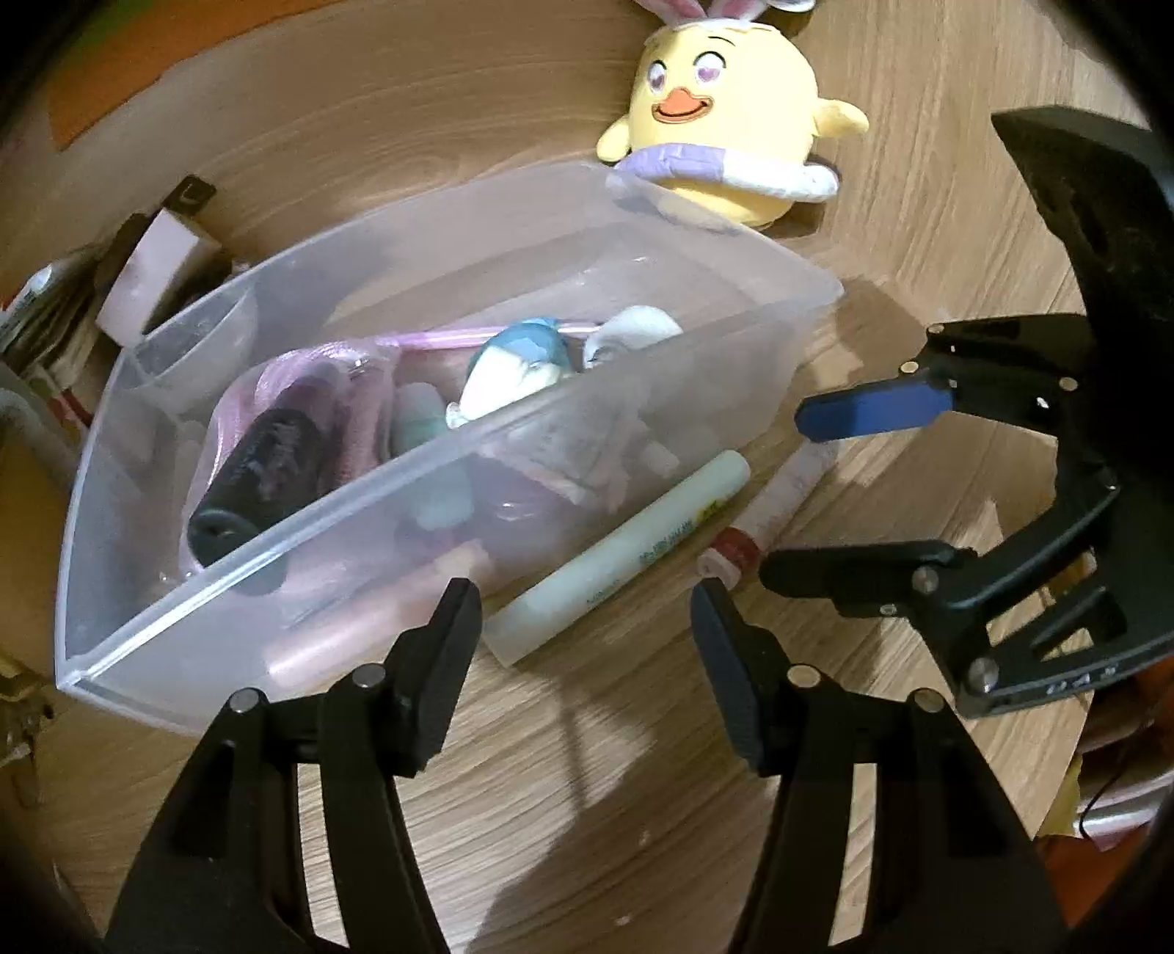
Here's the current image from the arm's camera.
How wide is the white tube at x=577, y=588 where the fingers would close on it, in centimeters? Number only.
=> 1.5
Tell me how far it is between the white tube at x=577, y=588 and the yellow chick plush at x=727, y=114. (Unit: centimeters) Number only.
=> 28.7
